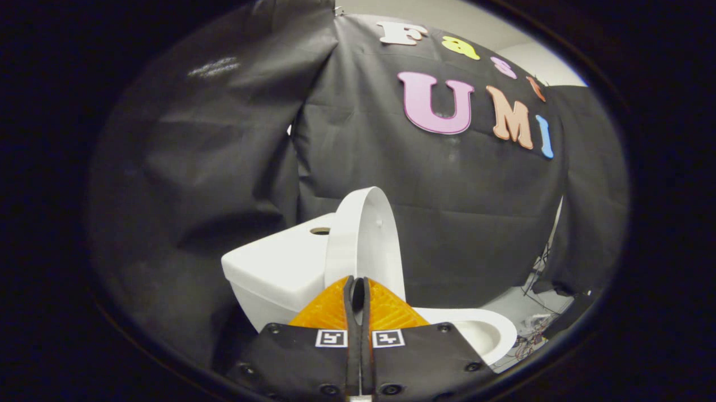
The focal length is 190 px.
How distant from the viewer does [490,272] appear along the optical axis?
67.7cm

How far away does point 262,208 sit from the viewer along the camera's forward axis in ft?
1.22

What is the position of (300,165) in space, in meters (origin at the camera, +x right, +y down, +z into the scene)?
(-0.191, -0.135, 0.586)

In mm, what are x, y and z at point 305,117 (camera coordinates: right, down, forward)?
(-187, -337, 573)

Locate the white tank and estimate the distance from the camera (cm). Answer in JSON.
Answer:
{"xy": [280, 268], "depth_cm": 16.0}

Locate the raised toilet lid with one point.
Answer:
(367,240)

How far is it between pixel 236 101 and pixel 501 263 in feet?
4.02

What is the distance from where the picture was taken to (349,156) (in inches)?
23.82

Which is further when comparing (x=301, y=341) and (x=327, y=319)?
(x=327, y=319)

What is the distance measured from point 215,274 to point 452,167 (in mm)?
793

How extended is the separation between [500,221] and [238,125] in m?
0.98

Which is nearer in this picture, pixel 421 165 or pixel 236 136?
pixel 236 136

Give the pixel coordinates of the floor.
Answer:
(519, 305)

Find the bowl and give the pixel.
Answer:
[494,330]

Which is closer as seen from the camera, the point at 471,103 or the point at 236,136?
the point at 236,136

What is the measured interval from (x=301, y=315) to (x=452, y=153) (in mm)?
697

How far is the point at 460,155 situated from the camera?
59.7 cm

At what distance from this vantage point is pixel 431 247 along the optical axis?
654 millimetres

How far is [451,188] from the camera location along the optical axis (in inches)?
24.32

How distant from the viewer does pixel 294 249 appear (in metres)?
0.21

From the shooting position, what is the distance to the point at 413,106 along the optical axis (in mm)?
575
